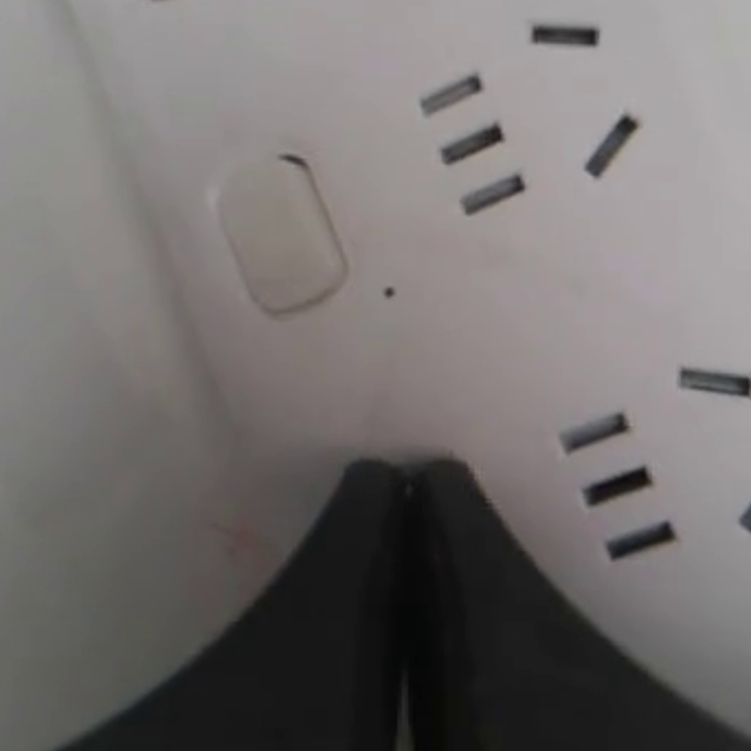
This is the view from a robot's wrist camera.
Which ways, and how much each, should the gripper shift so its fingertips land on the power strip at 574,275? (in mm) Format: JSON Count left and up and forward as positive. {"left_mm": -20, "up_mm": 30, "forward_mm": 22}
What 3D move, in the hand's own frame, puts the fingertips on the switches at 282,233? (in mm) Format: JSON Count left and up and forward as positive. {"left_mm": 16, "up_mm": 33, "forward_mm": 30}
